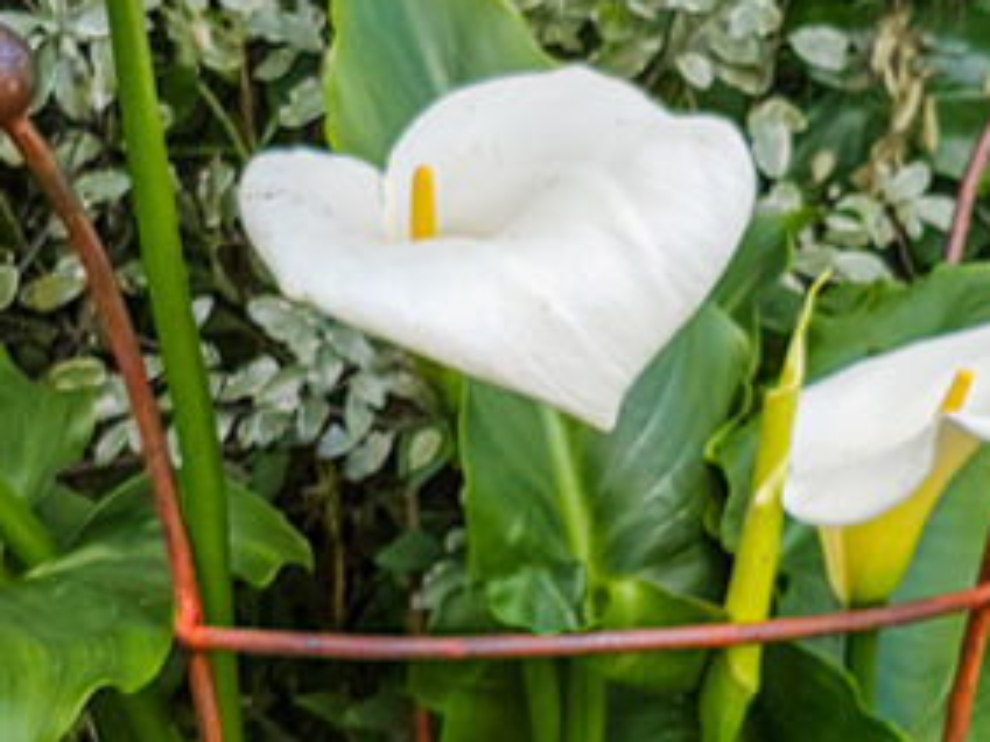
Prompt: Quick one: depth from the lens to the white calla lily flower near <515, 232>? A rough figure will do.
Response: 69 cm.

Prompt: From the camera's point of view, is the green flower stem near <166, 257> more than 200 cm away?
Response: No.

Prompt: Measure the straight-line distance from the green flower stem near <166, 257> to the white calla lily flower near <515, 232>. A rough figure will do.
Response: 10 cm.

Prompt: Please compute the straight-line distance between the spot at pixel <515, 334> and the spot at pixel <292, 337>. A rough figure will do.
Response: 32 cm.

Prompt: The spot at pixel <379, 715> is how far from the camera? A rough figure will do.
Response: 105 cm.

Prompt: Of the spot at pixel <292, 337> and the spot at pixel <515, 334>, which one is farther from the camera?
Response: The spot at pixel <292, 337>.

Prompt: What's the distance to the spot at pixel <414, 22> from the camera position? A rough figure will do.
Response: 86 cm.

